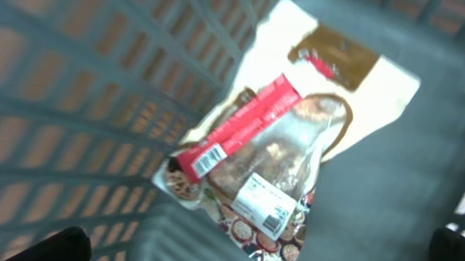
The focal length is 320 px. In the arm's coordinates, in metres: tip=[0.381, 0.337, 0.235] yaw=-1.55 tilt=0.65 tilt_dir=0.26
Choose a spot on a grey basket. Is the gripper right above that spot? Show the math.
Grey basket: at (93, 43)
Going straight down, the gripper lands at: (289, 208)
Offset right in the image: about -0.092 m
Offset up in the image: about 0.090 m
Image right, in the arm's axes = (cos(yaw), sin(yaw)) = (cos(-1.55), sin(-1.55)) = (0.021, -1.000)
Image up, in the arm's axes = (-sin(yaw), cos(yaw)) = (1.000, 0.021)
Move = offset right * image right + offset up * image up = -0.092 * (0.021, -1.000) + 0.090 * (1.000, 0.021) = (0.088, 0.094) m
Goal = tip + move = (0.381, 0.337) + (0.088, 0.094) = (0.469, 0.431) m
Distance to move = sqrt(0.088^2 + 0.094^2) = 0.129 m
Lined up (within 0.02 m)? 0.129 >= 0.02, so no
